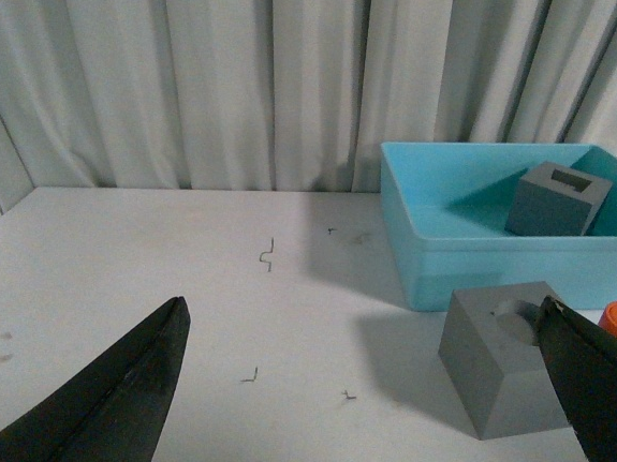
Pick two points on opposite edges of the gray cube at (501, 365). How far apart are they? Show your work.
Real size ≈ 11.7 cm
Endpoints: (494, 287), (508, 435)
Size in the image = sqrt((508 - 494)^2 + (435 - 287)^2) = 149 px
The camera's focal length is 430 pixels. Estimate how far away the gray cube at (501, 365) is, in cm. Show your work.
Distance from the camera = focal length * real size / size in the image = 430 * 11.7 / 149 = 33.8 cm
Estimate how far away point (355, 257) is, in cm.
54.0
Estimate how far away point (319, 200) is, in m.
0.657
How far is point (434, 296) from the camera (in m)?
0.447
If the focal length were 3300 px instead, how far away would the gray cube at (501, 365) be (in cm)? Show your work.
Distance from the camera = focal length * real size / size in the image = 3300 * 11.7 / 149 = 259.1 cm
